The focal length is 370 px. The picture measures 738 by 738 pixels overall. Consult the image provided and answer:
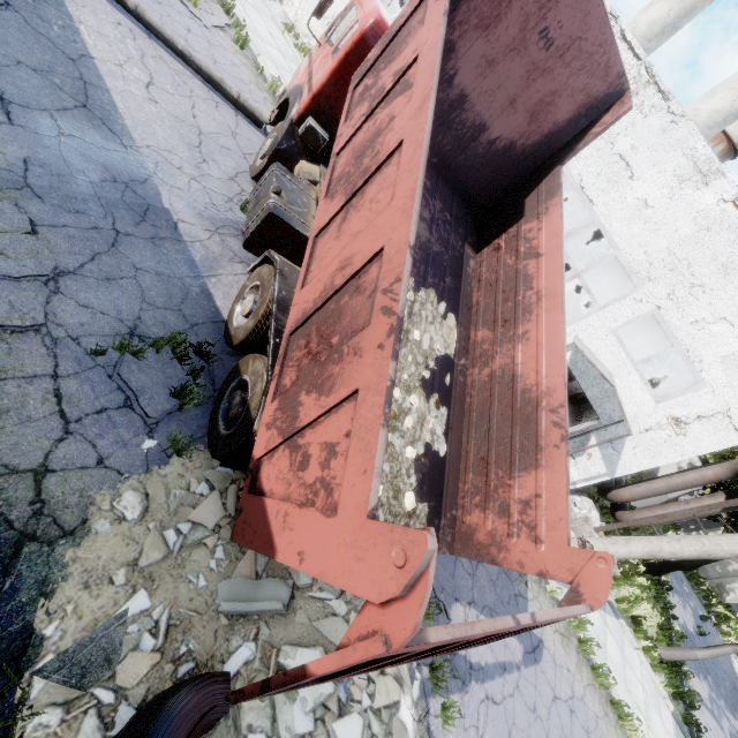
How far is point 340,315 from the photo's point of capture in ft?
9.71

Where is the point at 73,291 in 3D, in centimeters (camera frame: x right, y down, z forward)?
(-336, -88, 419)

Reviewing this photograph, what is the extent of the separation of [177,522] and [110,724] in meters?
1.51

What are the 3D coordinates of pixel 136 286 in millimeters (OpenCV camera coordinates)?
(-3018, -1071, 4793)

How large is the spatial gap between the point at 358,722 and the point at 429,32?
6511 millimetres

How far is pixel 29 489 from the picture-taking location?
3184 mm

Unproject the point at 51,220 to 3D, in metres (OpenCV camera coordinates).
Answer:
(-3.77, -1.76, 4.38)

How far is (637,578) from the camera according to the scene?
49.9 ft

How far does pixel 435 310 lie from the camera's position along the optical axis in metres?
5.12

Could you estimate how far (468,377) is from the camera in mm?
5508

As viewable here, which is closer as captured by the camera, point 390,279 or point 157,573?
point 390,279

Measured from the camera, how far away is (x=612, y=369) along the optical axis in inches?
469

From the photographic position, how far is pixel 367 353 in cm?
248

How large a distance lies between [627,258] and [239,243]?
11.2m

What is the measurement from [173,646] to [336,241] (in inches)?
154

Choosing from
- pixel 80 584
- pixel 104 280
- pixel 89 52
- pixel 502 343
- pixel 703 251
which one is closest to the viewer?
pixel 80 584

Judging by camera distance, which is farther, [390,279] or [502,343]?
[502,343]

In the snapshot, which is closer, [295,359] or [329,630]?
[295,359]

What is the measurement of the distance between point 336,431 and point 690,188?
1307cm

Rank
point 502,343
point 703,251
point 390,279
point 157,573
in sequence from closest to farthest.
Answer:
1. point 390,279
2. point 157,573
3. point 502,343
4. point 703,251

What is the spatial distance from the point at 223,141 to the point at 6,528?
7.74 metres

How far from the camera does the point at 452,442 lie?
5.04m

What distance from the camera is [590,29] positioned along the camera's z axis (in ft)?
15.4
